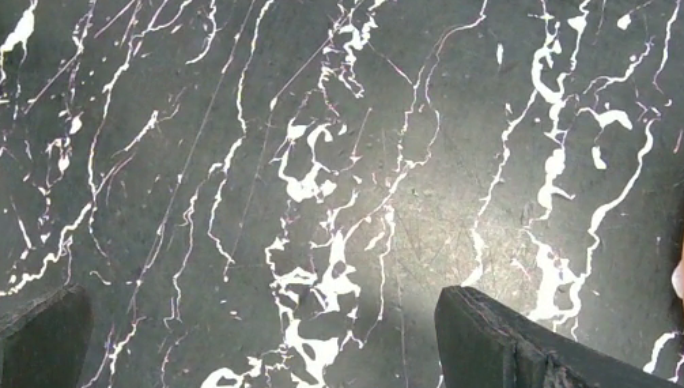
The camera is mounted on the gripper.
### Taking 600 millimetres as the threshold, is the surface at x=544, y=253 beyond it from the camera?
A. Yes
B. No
B

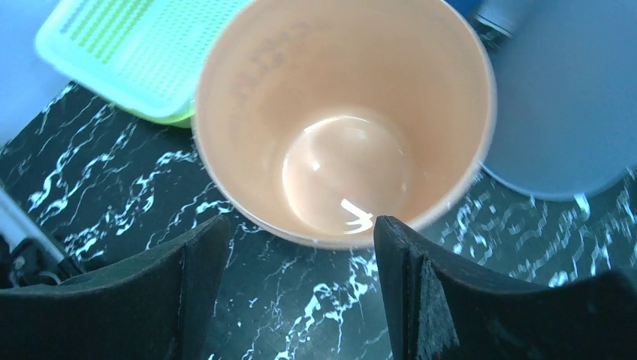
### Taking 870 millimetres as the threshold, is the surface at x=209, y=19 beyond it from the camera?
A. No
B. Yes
A

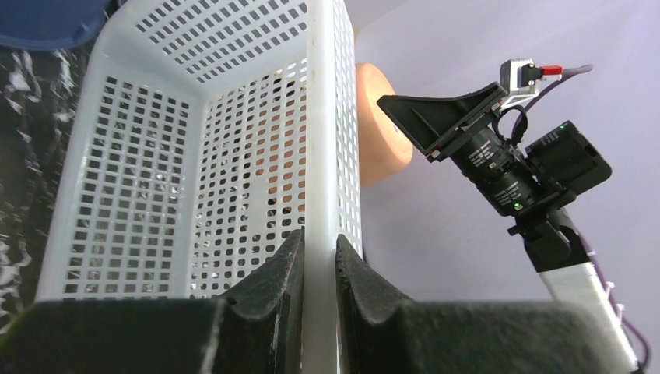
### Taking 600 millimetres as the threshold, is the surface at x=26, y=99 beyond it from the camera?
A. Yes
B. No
B

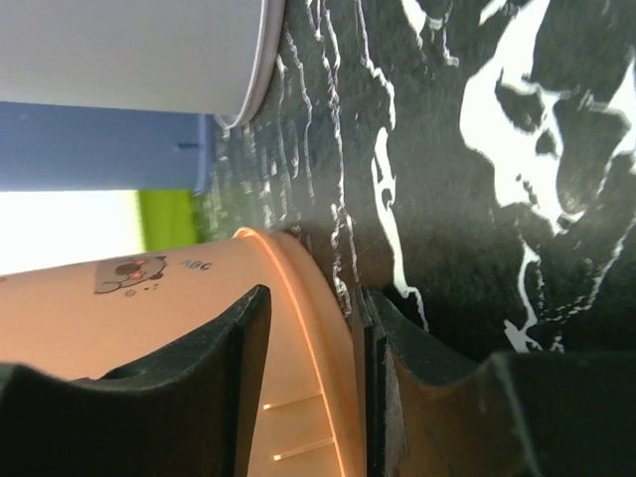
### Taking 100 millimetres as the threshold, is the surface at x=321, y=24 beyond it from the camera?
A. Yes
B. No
A

